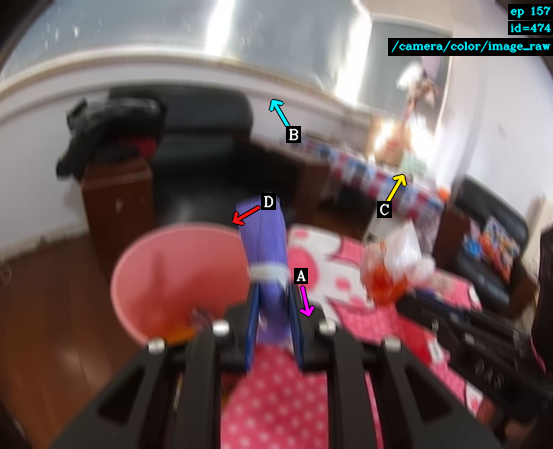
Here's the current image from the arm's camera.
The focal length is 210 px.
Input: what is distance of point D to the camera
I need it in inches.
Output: ~28.4 inches.
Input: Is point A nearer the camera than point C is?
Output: Yes.
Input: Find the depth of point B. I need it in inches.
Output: ~53.1 inches.
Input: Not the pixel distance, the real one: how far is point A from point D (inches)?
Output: ~25.7 inches.
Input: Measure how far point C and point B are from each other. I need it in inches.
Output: ~42.3 inches.
